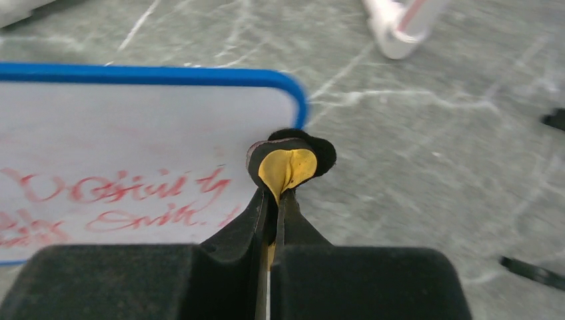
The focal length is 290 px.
Q1. From the camera, how far is point column 173, row 231?
A1. around 224 mm

Q2. When you look at this photo, can you tell me which of the two, point column 512, row 246 or point column 76, row 96, is positioned farther away from the camera that took it?
A2. point column 512, row 246

Q3. What's the distance from my viewpoint to point column 190, row 37?
A3. around 305 mm

Q4. Calculate the distance from point column 512, row 246 to point column 173, row 231.
A4. around 322 mm

Q5. From this vantage point, how far off is point column 327, row 183?
A5. around 292 mm

Q6. how about point column 364, row 69, is it farther than 150 mm from the camera
Reply YES or NO.
A6. YES

Q7. How far is point column 190, row 37 located from point column 327, row 183?
A7. around 210 mm

Q8. Tell me the distance between the camera and point column 533, row 195.
A8. around 291 mm

